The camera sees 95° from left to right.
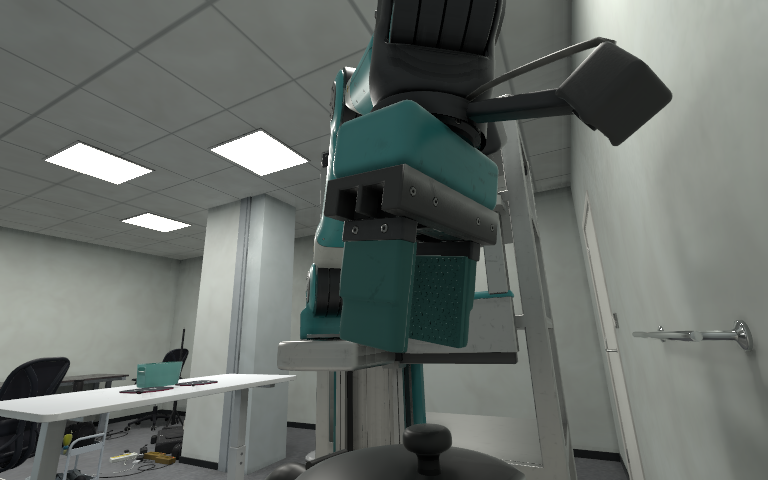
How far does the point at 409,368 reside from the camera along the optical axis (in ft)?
2.482

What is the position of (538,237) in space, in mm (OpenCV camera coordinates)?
(454, -7, 1036)

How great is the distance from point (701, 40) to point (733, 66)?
0.354ft

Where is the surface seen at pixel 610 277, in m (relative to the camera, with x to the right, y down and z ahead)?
(1.262, 0.209, 1.966)

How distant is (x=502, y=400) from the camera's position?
3.729 m

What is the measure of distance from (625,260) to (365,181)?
5.359ft

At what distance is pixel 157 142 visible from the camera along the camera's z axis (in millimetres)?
2828

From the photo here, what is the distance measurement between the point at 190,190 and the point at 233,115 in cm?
159.4

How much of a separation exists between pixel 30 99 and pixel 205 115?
1053 millimetres

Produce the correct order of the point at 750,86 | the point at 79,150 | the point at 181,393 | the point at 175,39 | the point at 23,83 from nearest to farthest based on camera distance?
the point at 750,86, the point at 181,393, the point at 175,39, the point at 23,83, the point at 79,150

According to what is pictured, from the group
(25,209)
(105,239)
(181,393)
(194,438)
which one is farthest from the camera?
(105,239)

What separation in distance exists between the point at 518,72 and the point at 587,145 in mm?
2206

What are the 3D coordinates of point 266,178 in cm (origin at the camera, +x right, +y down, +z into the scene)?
(-116.9, -61.2, 350.9)

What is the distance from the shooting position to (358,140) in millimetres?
175

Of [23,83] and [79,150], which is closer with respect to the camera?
[23,83]

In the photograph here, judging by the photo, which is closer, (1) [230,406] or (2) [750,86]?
(2) [750,86]

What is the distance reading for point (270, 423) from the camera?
3452 millimetres

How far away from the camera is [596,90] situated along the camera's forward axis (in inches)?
4.72

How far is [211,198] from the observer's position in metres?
3.953

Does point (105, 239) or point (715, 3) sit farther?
point (105, 239)

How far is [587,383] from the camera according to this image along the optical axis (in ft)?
11.245

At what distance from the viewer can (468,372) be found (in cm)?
394.6

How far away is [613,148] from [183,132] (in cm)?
281.0
